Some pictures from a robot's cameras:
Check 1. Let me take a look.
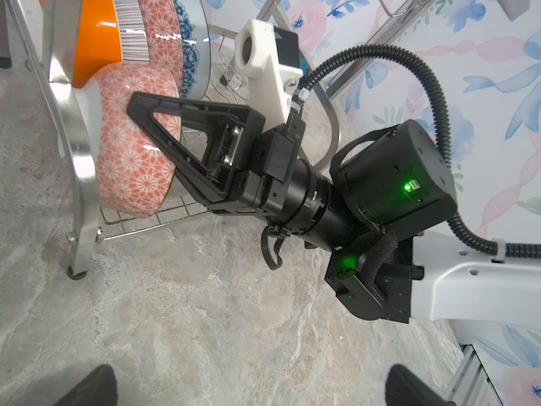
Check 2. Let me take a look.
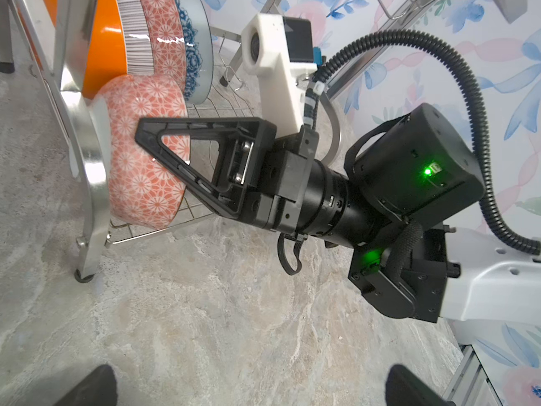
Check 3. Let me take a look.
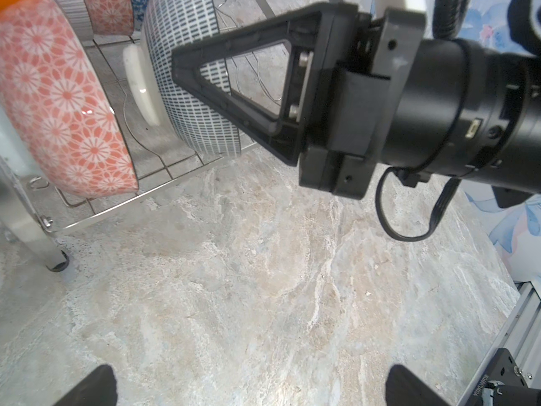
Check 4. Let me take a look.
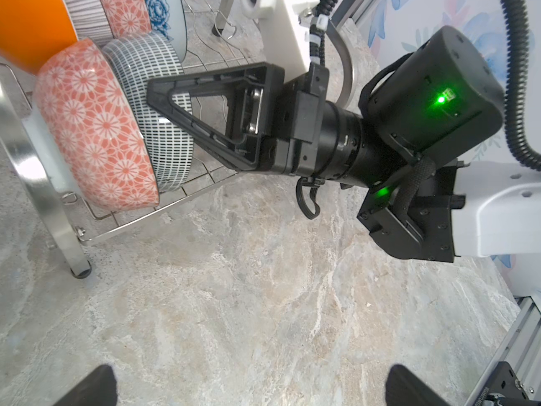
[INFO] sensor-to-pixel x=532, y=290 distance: 0.616m
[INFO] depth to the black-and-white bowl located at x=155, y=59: 0.185m
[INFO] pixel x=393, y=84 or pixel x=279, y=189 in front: Pixel x=393, y=84
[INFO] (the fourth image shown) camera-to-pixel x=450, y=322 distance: 0.466m
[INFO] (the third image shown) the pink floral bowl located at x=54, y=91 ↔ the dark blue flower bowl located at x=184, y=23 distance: 0.071m
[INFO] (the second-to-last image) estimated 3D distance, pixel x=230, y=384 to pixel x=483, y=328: 0.452m
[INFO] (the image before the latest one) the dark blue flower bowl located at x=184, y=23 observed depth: 0.148m
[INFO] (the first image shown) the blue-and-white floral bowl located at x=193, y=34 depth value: 0.280m
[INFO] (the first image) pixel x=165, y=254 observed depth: 0.311m
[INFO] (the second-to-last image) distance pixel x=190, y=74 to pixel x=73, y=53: 0.055m
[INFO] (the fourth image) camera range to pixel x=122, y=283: 0.258m
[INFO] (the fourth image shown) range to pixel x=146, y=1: 0.236m
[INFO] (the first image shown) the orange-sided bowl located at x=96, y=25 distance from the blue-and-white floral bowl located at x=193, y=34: 0.090m
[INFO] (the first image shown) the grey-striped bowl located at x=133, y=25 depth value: 0.236m
